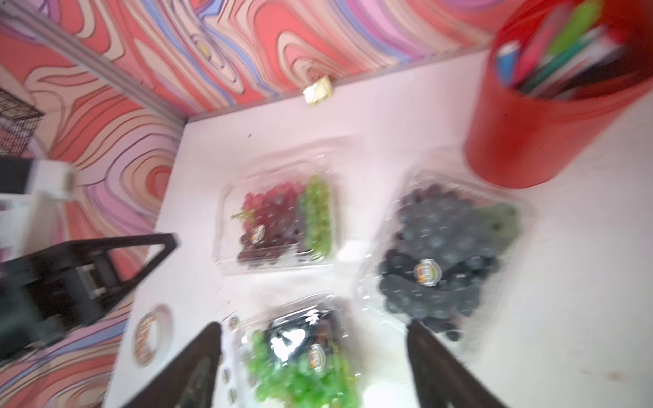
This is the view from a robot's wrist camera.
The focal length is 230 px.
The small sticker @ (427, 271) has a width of 27 millimetres.
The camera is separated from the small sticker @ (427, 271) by 241 millimetres.
